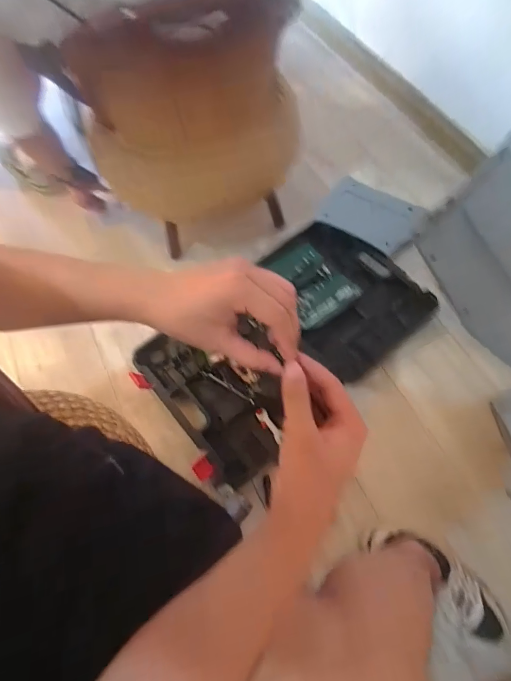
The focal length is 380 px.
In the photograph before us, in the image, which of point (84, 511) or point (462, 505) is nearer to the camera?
point (84, 511)

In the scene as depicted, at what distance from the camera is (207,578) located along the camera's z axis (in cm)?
29.5

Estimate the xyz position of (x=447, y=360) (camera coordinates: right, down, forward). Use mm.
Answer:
(452, 50, 863)

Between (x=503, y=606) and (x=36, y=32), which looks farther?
(x=503, y=606)

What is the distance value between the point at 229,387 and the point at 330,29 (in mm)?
1098

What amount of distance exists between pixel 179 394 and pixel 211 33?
26.20 inches

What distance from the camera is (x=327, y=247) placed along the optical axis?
1009 mm

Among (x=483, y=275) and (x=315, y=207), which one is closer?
(x=483, y=275)

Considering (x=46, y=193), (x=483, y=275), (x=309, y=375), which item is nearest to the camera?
(x=309, y=375)

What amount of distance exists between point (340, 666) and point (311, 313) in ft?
2.366

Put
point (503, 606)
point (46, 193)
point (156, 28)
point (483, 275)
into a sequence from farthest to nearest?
point (46, 193)
point (483, 275)
point (503, 606)
point (156, 28)

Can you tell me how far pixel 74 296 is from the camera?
13.25 inches

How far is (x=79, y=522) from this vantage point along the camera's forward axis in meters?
0.403

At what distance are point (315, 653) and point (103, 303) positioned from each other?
0.345 meters

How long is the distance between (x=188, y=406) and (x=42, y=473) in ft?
1.509

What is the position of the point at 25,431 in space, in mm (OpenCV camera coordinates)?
(-240, 96, 408)

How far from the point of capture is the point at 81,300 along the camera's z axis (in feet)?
1.102

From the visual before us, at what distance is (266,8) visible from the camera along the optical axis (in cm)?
60.2

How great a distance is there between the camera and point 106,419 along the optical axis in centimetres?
58.6

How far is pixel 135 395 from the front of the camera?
946mm

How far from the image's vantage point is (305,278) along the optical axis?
3.198 feet

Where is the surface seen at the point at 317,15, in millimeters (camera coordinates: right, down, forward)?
(193, -982, 1171)

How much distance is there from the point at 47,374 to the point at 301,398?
2.819 feet
